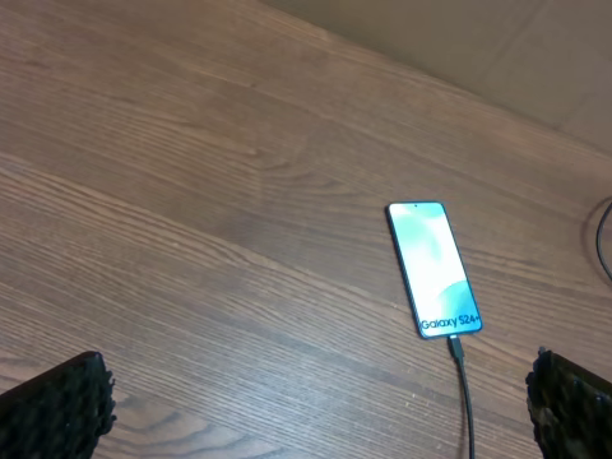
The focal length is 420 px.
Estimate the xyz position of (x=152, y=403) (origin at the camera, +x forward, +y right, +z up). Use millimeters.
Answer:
(343, -127, -144)

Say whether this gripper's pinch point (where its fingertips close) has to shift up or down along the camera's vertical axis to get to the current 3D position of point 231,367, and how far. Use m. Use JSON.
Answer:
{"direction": "down", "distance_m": 0.089}

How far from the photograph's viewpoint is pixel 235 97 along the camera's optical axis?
50.9 cm

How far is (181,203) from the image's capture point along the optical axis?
429 millimetres

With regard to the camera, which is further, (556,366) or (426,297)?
(426,297)

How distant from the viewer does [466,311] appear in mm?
442

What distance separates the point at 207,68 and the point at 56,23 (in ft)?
0.601

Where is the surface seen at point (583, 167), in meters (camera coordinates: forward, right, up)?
(0.609, 0.413, 0.092)

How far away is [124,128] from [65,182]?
0.087 metres

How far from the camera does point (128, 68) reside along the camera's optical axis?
0.491 m

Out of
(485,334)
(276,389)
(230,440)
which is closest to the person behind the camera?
(230,440)

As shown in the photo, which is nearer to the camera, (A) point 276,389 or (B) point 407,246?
(A) point 276,389

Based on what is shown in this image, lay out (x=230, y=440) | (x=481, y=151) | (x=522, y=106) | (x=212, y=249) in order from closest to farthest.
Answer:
1. (x=230, y=440)
2. (x=212, y=249)
3. (x=481, y=151)
4. (x=522, y=106)

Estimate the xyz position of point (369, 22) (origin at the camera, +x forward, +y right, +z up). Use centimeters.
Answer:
(58.9, 9.0, 29.6)

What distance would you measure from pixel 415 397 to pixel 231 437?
17.5 centimetres

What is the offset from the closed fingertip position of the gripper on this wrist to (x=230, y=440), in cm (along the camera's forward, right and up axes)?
(24.9, -6.3, -14.2)

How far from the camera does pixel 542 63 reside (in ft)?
1.836

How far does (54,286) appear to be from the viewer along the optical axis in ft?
1.196

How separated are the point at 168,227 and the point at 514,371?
388 millimetres

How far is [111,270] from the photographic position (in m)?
0.382

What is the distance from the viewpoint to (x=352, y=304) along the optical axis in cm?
42.4

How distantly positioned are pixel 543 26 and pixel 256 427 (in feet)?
1.890

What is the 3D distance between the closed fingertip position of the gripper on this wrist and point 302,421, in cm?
30.0

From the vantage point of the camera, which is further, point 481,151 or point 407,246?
point 481,151

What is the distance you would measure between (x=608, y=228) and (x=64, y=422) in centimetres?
67.3

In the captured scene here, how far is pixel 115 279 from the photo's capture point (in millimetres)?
380

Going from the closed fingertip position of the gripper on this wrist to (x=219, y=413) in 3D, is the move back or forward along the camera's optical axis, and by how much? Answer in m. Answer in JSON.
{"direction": "forward", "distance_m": 0.256}
